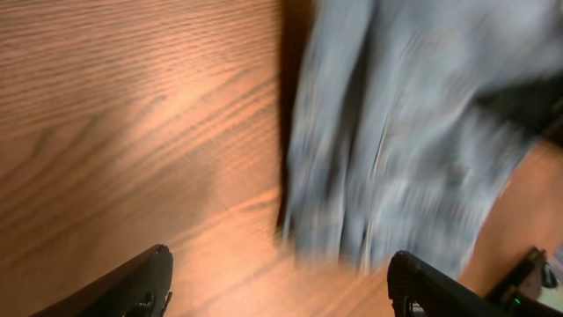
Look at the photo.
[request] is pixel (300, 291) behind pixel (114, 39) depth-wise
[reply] yes
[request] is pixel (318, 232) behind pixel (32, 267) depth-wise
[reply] yes
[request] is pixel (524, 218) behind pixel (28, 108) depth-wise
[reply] yes
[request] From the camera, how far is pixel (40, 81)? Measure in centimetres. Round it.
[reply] around 20 centimeters
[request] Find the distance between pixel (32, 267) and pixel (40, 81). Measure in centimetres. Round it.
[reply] around 14 centimeters
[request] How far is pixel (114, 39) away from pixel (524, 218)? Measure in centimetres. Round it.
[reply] around 71 centimeters
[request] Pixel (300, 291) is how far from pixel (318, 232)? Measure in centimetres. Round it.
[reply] around 7 centimeters
